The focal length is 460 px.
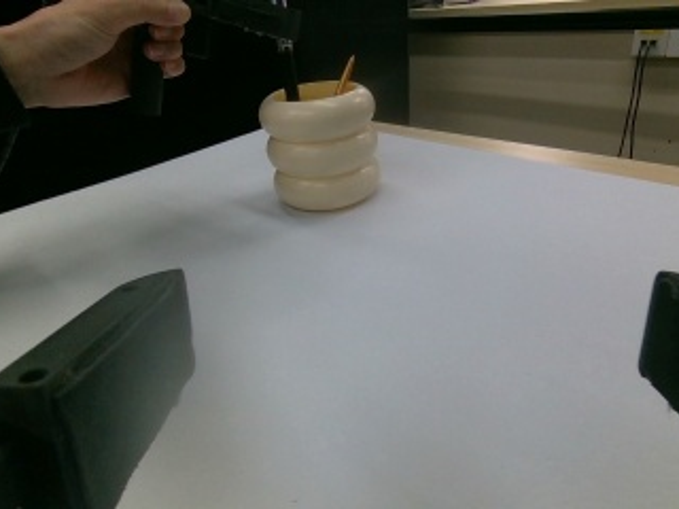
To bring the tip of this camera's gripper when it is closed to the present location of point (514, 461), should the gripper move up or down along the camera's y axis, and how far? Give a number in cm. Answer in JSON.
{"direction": "down", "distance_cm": 7.9}

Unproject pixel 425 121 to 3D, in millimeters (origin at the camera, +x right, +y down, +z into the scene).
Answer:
(346, -529, 1817)

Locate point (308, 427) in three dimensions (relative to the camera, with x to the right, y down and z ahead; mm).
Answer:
(-14, 81, 217)

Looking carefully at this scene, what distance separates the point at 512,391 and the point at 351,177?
0.806 ft

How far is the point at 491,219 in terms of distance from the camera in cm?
36.7

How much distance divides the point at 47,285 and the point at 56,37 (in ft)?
0.596

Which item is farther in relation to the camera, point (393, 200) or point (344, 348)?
point (393, 200)

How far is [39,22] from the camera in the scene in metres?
0.327

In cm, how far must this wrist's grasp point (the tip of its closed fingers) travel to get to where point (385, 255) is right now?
23.1

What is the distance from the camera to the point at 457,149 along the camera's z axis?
51.8cm

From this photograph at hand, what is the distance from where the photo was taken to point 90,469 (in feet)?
0.203

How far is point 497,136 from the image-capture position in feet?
5.342

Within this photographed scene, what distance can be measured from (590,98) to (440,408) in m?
1.464

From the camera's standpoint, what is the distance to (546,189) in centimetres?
39.9

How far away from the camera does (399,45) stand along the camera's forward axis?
1.463 metres

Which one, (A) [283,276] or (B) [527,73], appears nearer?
(A) [283,276]

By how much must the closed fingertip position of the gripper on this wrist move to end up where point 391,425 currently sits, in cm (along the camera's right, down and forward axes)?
(0.7, 7.2, 9.9)

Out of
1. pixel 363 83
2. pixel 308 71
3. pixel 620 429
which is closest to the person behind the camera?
pixel 620 429

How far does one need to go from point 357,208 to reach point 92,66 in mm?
233

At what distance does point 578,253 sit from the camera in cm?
30.8

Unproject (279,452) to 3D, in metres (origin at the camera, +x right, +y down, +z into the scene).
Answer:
(-0.026, 0.089, 0.208)

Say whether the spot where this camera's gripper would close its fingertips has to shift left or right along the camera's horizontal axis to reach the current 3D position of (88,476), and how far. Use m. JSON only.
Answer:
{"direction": "left", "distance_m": 0.049}

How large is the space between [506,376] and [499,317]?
0.047 m

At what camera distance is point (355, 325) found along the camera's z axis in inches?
10.85

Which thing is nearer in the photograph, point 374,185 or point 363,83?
point 374,185

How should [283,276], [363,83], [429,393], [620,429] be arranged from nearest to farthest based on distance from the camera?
[620,429] < [429,393] < [283,276] < [363,83]

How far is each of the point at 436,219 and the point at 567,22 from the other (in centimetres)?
93.3
